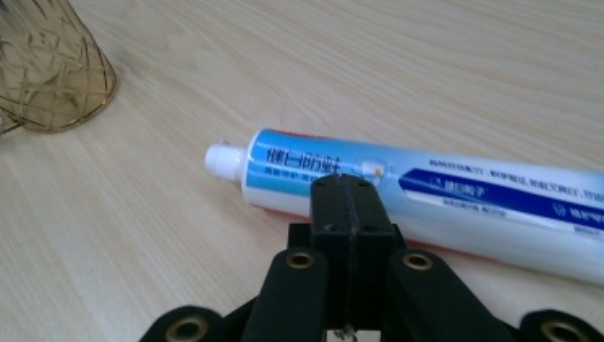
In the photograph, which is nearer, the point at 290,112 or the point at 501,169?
the point at 501,169

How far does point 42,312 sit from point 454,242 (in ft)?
0.614

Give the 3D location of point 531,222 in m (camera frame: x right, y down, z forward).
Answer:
(0.087, 0.020, 0.132)

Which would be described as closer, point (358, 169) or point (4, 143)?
point (358, 169)

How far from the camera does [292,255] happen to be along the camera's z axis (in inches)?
2.87

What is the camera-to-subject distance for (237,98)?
0.231 metres

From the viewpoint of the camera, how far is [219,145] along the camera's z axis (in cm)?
17.1

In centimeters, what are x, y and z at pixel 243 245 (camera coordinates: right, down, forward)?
(-2.8, 3.6, 16.8)

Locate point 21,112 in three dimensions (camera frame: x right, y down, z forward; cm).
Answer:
(-17.5, -3.6, 21.9)

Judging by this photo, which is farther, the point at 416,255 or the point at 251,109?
the point at 251,109

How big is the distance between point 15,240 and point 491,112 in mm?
270

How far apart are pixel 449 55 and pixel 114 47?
0.257 metres

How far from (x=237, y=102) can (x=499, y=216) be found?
0.163 m

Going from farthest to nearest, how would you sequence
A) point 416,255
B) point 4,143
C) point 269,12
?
point 269,12
point 4,143
point 416,255

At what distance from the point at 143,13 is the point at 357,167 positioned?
0.891 ft

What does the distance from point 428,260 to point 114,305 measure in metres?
0.149

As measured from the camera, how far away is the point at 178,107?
0.766 feet

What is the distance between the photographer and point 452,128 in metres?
0.193

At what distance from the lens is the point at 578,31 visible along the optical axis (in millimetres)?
223

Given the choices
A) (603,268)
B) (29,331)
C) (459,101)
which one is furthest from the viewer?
(459,101)

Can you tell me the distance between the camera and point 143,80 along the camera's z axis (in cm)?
25.7

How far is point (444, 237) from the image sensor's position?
0.141 m

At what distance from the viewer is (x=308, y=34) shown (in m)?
0.262
